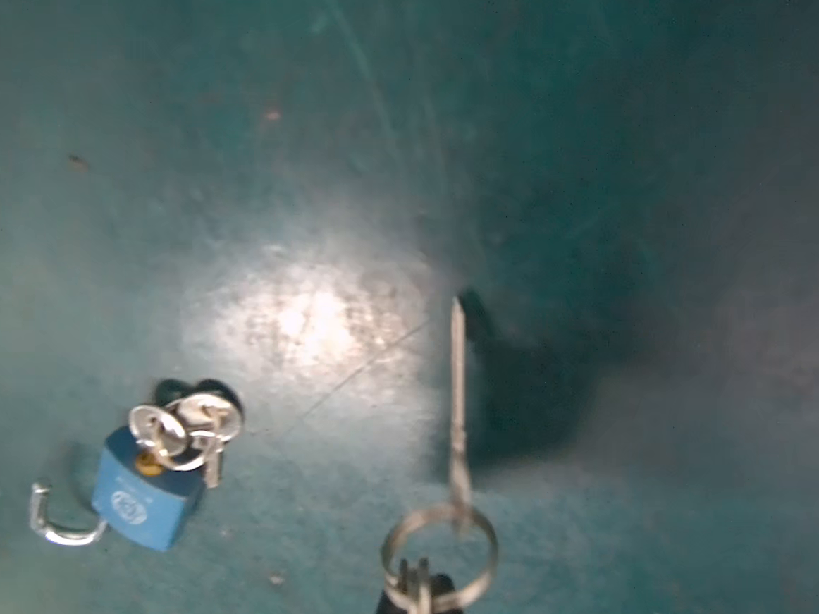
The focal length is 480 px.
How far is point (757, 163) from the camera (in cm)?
7.1
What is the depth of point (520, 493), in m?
0.11
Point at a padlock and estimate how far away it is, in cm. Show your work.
Location: (149, 495)
Edges: (98, 466), (187, 516)
Apparent size = √((187 - 98)² + (516 - 466)²) = 102 px
Actual size ≈ 2.5 cm
Distance = focal length × actual size / apparent size = 480 × 2.5 / 102 = 11.8 cm
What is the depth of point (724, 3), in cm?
6.3
